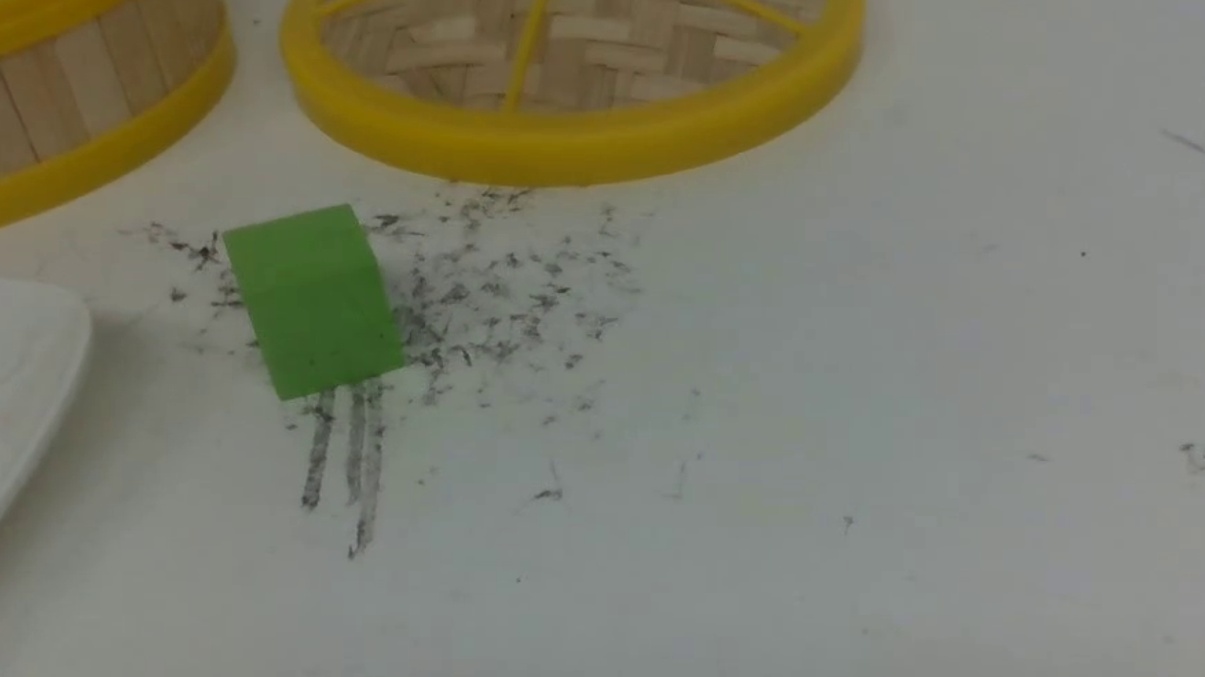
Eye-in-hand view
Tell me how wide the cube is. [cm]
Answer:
3.6
